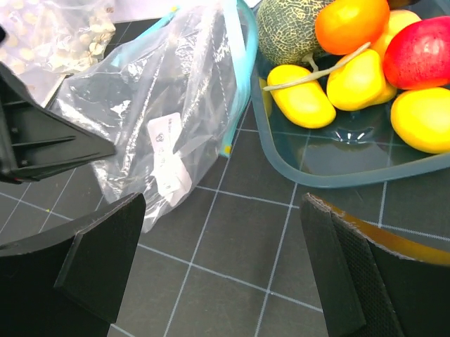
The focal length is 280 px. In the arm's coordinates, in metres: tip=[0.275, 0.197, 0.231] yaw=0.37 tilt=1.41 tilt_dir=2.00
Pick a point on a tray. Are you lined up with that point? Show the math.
Tray: pixel (358, 150)
Where the gripper would land if lowered vertically: (288, 269)
Error right in the image ≈ 0.108 m
Error up in the image ≈ 0.141 m
Image right, in the arm's axes = (cos(yaw), sin(yaw)) = (cos(0.37), sin(0.37)) = (0.932, 0.362)
Image up, in the arm's axes = (-sin(yaw), cos(yaw)) = (-0.362, 0.932)
Move = error right · image right + error up · image up = 0.108 · (0.932, 0.362) + 0.141 · (-0.362, 0.932) = (0.050, 0.171) m
Goal = tip + move = (0.275, 0.197) + (0.050, 0.171) = (0.325, 0.368) m
Length of the move = √(0.050² + 0.171²) = 0.178 m
Lined up (within 0.02 m)? 0.178 ≥ 0.02, so no
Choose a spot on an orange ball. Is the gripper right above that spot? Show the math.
Orange ball: pixel (347, 24)
Where the gripper would land if lowered vertically: (288, 269)
Error right in the image ≈ 0.114 m
Error up in the image ≈ 0.235 m
Image right, in the arm's axes = (cos(yaw), sin(yaw)) = (cos(0.37), sin(0.37)) = (0.932, 0.362)
Image up, in the arm's axes = (-sin(yaw), cos(yaw)) = (-0.362, 0.932)
Move = error right · image right + error up · image up = 0.114 · (0.932, 0.362) + 0.235 · (-0.362, 0.932) = (0.021, 0.260) m
Goal = tip + move = (0.275, 0.197) + (0.021, 0.260) = (0.296, 0.457) m
Length of the move = √(0.021² + 0.260²) = 0.261 m
Lined up (within 0.02 m)? 0.261 ≥ 0.02, so no
